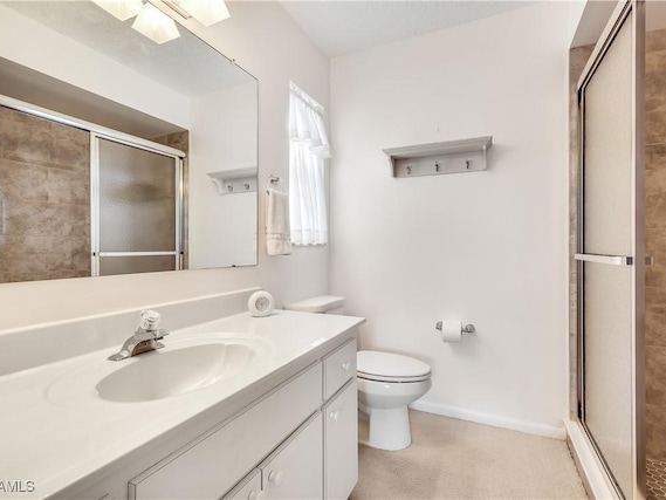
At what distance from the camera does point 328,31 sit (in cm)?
210

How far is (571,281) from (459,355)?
0.74m

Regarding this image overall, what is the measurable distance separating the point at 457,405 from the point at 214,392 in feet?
6.06

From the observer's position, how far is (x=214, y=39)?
4.65 ft

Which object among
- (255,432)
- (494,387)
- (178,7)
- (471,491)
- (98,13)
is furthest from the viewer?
(494,387)

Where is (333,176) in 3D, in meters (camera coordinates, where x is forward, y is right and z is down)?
(2.41, 0.00, -0.53)

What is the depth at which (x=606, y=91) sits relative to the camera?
141 centimetres

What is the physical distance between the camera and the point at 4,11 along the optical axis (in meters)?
0.82

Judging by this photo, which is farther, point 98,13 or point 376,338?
point 376,338

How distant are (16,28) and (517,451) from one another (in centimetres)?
254

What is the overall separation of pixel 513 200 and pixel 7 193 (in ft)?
7.09

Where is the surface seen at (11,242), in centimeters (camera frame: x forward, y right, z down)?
(82, -79, -2)

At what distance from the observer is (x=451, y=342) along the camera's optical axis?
81.8 inches

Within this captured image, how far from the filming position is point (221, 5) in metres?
1.27

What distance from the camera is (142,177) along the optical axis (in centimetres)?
114

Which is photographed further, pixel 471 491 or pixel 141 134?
pixel 471 491

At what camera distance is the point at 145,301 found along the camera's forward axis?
1.13m

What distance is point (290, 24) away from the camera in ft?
6.43

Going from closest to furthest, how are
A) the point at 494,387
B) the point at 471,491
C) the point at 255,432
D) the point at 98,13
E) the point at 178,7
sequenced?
the point at 255,432
the point at 98,13
the point at 178,7
the point at 471,491
the point at 494,387

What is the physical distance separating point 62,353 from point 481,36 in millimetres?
2490

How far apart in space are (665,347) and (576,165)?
3.29 ft

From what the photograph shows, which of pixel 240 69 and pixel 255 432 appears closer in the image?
pixel 255 432

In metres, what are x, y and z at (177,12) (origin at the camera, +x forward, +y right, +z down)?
(1.24, -0.58, -0.88)
